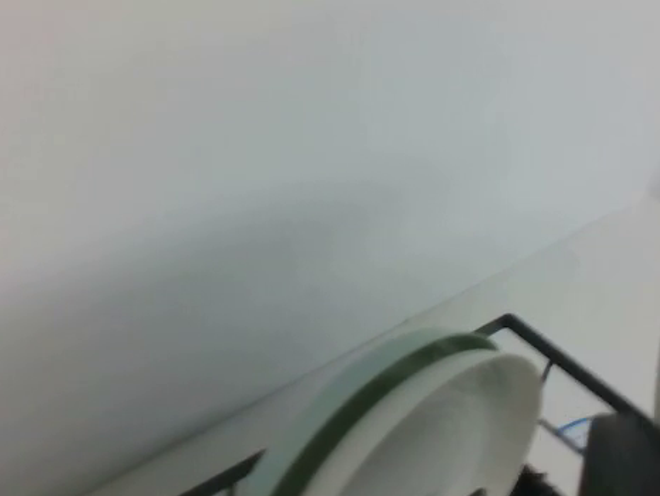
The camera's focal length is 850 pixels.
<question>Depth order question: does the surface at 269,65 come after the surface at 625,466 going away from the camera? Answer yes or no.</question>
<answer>yes</answer>
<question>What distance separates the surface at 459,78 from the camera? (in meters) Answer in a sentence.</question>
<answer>The distance between the lens and the surface at 459,78 is 0.56 metres.</answer>
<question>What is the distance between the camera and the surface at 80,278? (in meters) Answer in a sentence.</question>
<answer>The surface at 80,278 appears at a camera distance of 0.46 metres.</answer>
